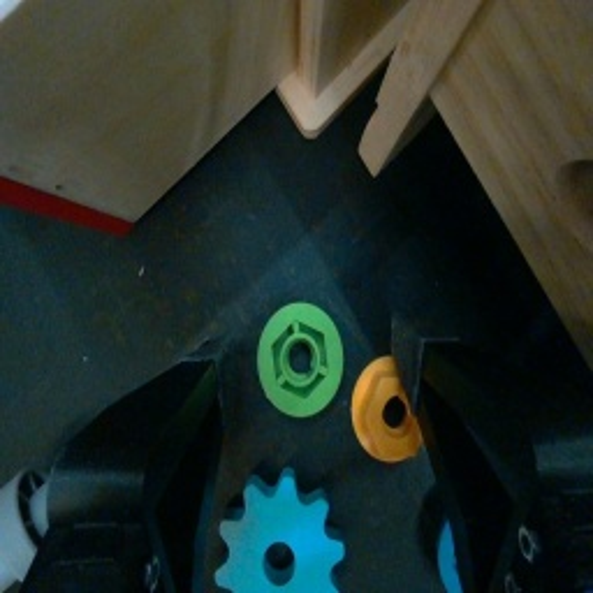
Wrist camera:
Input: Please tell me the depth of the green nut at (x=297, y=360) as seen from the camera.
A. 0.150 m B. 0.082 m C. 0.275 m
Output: A
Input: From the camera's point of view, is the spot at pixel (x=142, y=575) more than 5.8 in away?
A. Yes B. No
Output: B
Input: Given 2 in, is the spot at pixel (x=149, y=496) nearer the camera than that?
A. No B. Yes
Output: A
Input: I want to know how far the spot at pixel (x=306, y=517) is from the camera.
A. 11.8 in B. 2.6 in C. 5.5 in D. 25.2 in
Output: C
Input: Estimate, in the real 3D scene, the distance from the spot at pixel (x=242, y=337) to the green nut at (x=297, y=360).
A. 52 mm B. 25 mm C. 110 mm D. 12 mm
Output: B
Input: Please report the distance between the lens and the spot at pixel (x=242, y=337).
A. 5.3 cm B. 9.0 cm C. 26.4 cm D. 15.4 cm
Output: D
